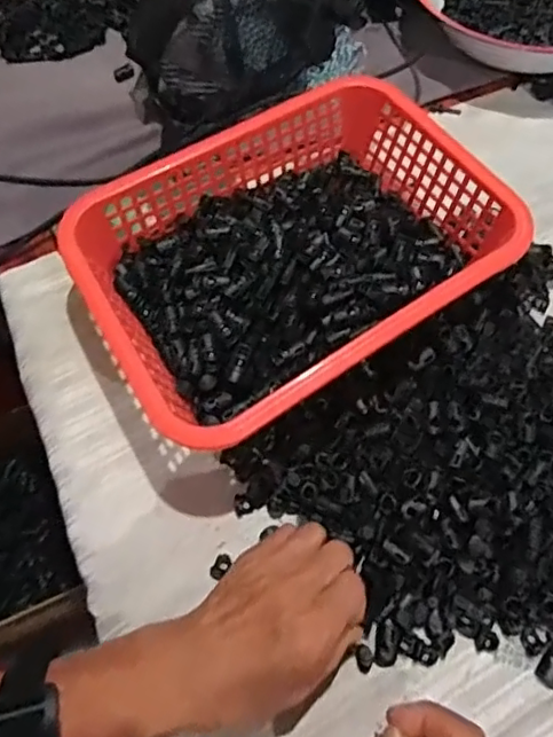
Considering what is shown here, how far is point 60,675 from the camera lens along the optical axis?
36.6cm

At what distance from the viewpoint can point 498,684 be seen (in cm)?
41.9

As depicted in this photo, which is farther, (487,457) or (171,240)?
(171,240)

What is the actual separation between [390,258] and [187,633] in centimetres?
28.8

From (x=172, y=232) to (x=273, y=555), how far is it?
0.26 m

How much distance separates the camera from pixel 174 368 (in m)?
0.47

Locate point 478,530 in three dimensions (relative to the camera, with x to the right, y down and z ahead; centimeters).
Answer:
(12.5, 9.6, 42.6)

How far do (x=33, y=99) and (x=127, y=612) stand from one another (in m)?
0.47

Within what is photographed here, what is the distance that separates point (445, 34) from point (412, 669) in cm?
57.0

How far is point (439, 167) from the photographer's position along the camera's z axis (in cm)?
50.1

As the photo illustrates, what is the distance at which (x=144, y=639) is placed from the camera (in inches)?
14.81

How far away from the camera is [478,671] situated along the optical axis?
42.3 centimetres

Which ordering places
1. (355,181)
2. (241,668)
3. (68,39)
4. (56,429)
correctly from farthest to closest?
(68,39) → (355,181) → (56,429) → (241,668)

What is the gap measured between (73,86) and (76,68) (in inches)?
1.16

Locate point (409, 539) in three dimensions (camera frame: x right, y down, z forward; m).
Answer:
(0.083, 0.103, 0.432)

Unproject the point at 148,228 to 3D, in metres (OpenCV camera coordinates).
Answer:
(-0.102, -0.112, 0.509)

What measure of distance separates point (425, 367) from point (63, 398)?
0.847 ft

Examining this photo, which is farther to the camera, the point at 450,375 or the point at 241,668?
the point at 450,375

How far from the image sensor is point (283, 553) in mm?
387

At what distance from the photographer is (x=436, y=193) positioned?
0.51 meters

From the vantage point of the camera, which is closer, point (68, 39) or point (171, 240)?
point (171, 240)

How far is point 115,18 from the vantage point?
647mm

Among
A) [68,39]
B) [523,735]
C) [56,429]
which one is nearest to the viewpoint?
[523,735]
